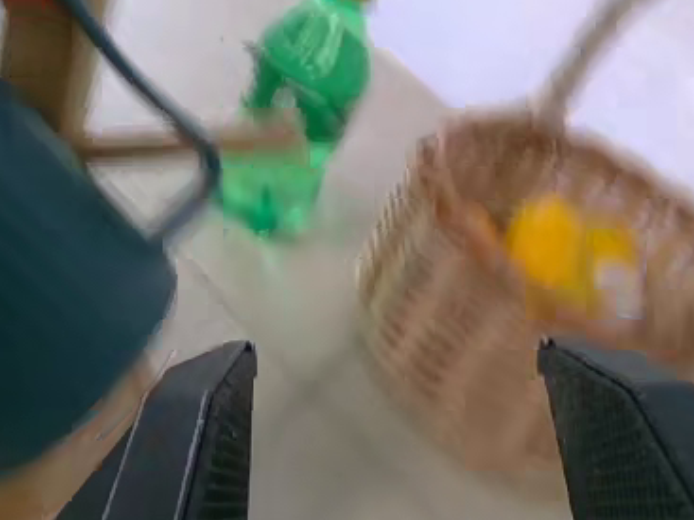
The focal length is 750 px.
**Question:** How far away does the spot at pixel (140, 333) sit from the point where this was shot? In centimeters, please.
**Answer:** 18.6 cm or so.

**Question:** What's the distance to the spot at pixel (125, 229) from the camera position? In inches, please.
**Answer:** About 7.5 in from the camera.

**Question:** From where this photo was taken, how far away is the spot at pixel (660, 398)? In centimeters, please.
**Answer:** Approximately 7.5 cm.

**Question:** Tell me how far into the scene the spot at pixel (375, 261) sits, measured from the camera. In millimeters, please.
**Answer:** 396 mm.

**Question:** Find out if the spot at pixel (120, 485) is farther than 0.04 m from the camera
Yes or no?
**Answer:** Yes.

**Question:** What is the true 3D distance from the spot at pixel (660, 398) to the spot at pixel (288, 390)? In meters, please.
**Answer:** Around 0.296 m.

